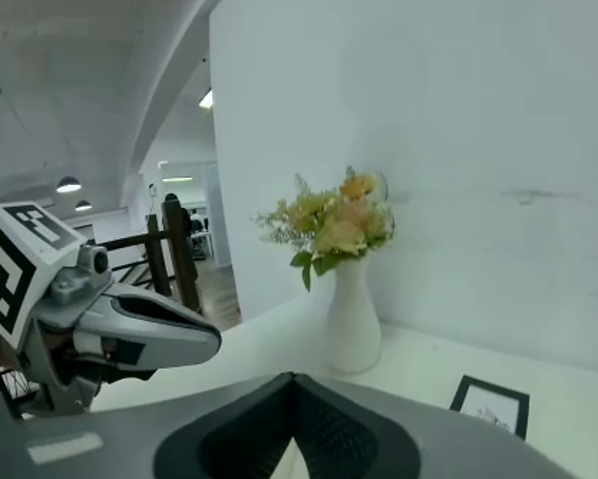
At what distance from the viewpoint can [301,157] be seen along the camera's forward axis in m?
0.594

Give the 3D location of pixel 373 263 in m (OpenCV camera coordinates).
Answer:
(0.173, 0.052, 0.487)

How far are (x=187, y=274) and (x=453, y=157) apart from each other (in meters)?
2.084

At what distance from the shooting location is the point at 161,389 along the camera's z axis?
29.9 cm

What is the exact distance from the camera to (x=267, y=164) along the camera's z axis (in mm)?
696

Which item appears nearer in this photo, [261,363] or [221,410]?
[221,410]

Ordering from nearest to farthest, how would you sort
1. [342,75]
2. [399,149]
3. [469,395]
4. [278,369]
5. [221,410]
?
[221,410] < [469,395] < [278,369] < [399,149] < [342,75]

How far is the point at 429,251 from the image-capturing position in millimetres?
396

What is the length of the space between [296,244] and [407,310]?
303 mm

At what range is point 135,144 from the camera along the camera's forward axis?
2.241m

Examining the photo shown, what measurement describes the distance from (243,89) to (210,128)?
3778mm

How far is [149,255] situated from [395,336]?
6.797 feet

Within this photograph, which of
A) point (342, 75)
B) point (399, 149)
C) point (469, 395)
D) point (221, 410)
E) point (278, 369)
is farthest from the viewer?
point (342, 75)

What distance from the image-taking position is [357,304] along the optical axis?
31.4 cm

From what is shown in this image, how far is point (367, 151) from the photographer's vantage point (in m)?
0.461

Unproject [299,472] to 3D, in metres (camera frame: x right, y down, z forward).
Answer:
(0.002, 0.260, 0.162)

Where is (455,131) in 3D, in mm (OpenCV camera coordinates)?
(281, -204, 333)

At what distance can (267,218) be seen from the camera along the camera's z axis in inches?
12.55

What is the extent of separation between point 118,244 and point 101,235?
365.6cm

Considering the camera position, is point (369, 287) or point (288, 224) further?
point (369, 287)

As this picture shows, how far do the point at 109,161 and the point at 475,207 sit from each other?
5.117 metres

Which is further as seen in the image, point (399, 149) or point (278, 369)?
point (399, 149)

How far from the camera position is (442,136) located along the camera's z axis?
35.1 centimetres
